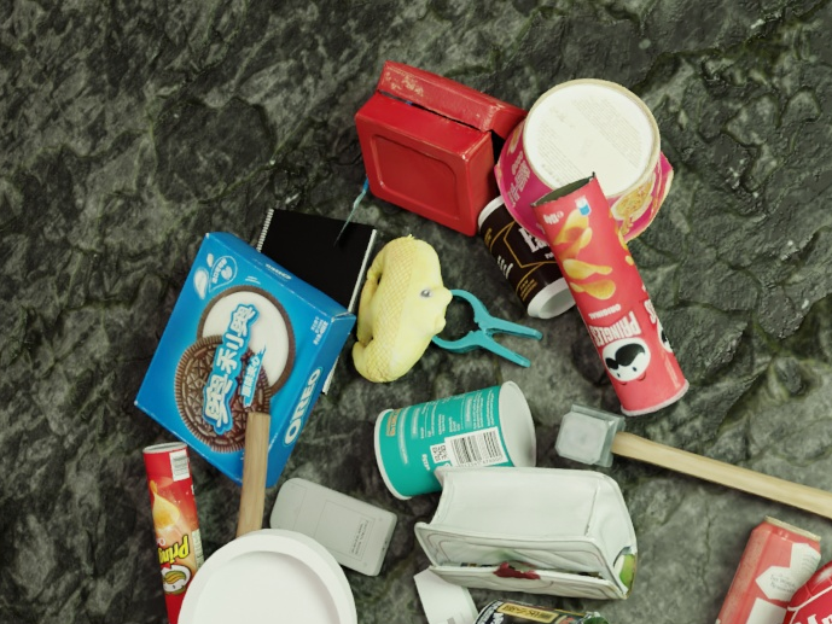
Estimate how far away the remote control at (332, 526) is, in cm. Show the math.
Edges: (274, 502), (388, 546)
Physical span across the view ≈ 14.0 cm
Span in the image = √((388 - 274)² + (546 - 502)²) = 122 px
Focal length ≈ 1110 px
Distance from the camera = focal length · physical span / span in the image = 1110 · 14.0 / 122 = 127.4 cm
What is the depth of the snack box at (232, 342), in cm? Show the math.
Edges: (288, 271), (196, 453)
Physical span across the view ≈ 23.5 cm
Span in the image = √((288 - 196)² + (453 - 271)²) = 204 px
Distance from the camera = focal length · physical span / span in the image = 1110 · 23.5 / 204 = 127.9 cm
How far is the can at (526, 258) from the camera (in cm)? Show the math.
Edges: (489, 201), (561, 314)
Physical span across the view ≈ 14.3 cm
Span in the image = √((561 - 489)² + (314 - 201)²) = 134 px
Distance from the camera = focal length · physical span / span in the image = 1110 · 14.3 / 134 = 118.5 cm
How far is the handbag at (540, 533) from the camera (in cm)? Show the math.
Edges: (415, 524), (637, 544)
Physical span across the view ≈ 22.3 cm
Span in the image = √((637 - 415)² + (544 - 524)²) = 223 px
Distance from the camera = focal length · physical span / span in the image = 1110 · 22.3 / 223 = 111.0 cm
